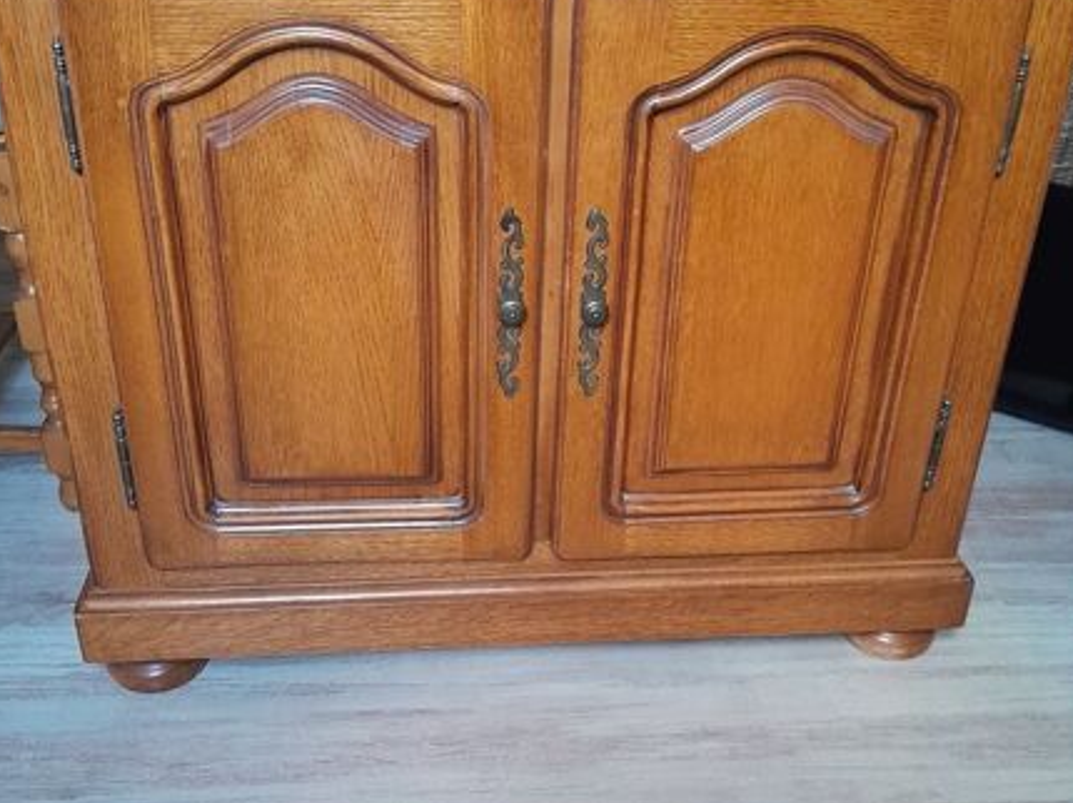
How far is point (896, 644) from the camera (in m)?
1.357
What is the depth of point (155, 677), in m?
1.274
